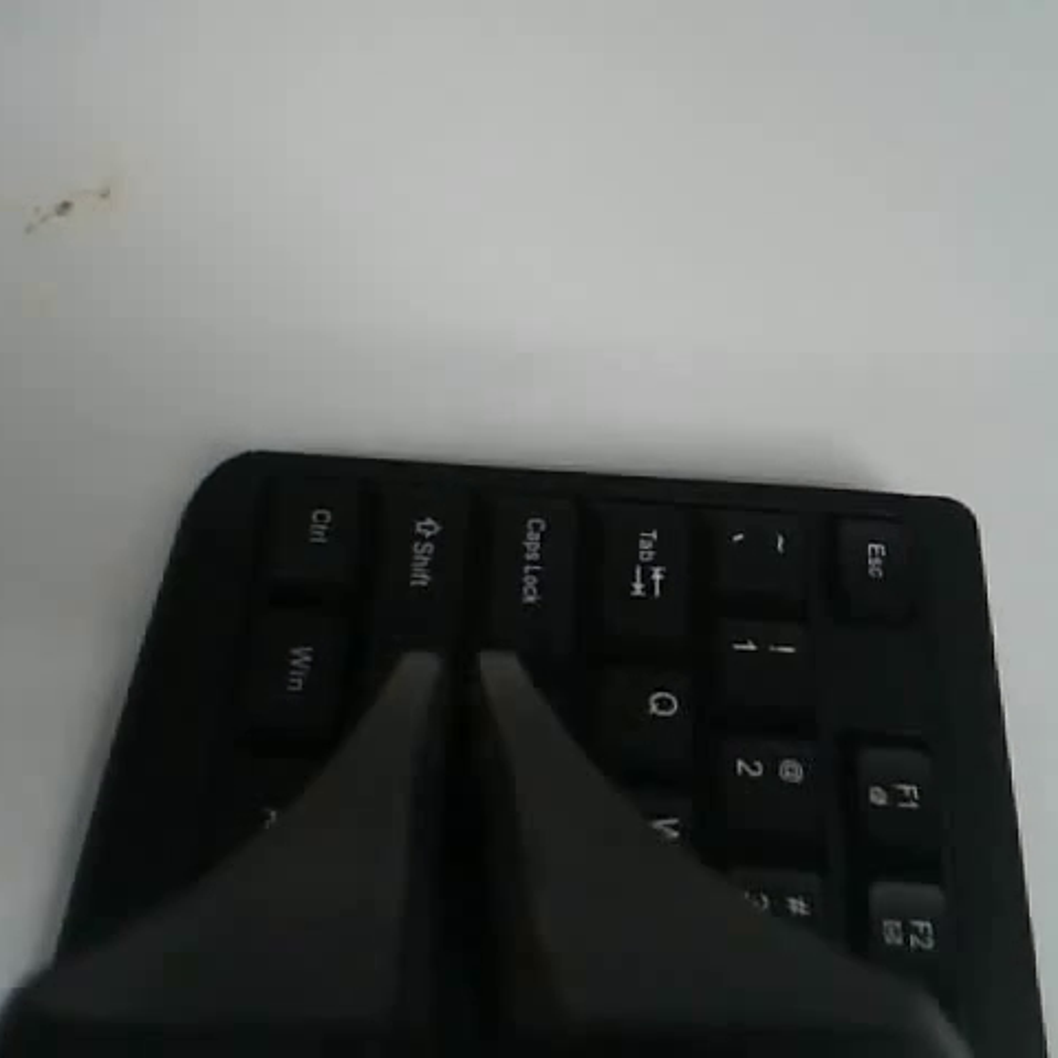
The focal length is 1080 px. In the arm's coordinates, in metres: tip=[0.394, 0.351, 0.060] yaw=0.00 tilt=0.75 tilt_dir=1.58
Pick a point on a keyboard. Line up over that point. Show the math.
Keyboard: at (765, 655)
Where the gripper would land: (447, 836)
Gap right in the image ~ 0.050 m
Gap up in the image ~ 0.026 m
Image right, in the arm's axes = (cos(yaw), sin(yaw)) = (cos(0.00), sin(0.00)) = (1.000, 0.000)
Image up, in the arm's axes = (-sin(yaw), cos(yaw)) = (0.000, 1.000)
Move = gap right * image right + gap up * image up = 0.050 * (1.000, 0.000) + 0.026 * (0.000, 1.000) = (0.050, 0.026) m
Target = tip + move = (0.394, 0.351) + (0.050, 0.026) = (0.444, 0.377) m
Distance to move = sqrt(0.050**2 + 0.026**2) = 0.056 m
Lined up to begin with (within 0.02 m)? 0.056 >= 0.02, so no
